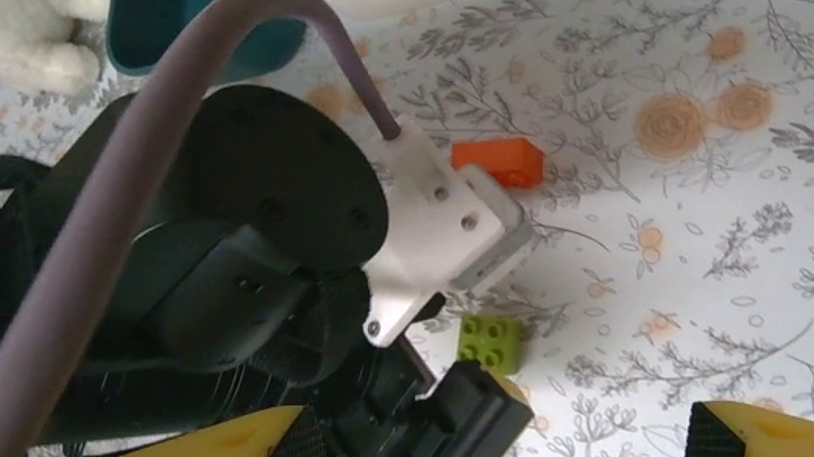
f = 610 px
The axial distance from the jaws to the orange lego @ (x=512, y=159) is 10.1in.
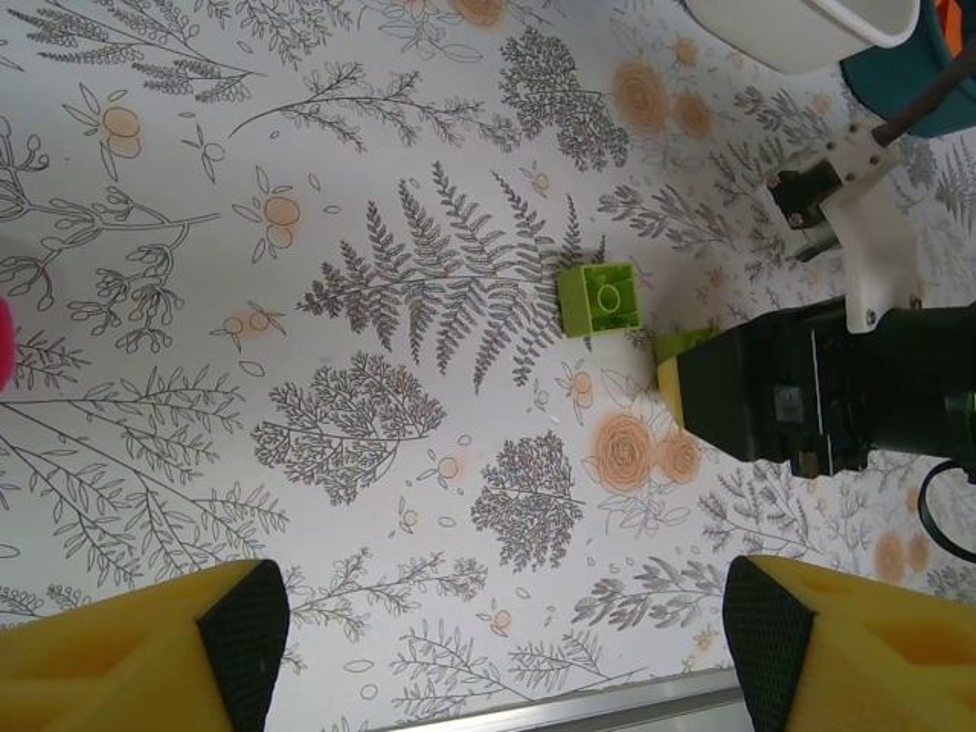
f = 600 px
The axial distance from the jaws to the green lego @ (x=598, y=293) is 7.5in.
